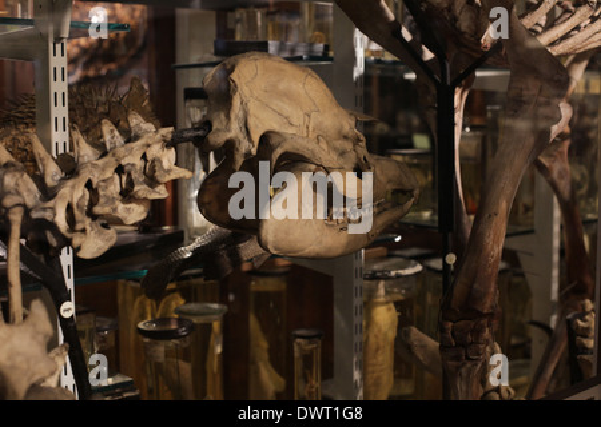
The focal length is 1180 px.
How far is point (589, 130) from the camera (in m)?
3.193
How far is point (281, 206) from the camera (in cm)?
184.7
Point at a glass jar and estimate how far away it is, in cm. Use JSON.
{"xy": [192, 166], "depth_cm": 254.5}
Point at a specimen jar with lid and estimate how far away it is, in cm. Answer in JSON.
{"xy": [387, 326], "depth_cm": 266.8}
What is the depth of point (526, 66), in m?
2.158
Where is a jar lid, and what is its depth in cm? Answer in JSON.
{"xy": [438, 264], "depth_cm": 282.9}
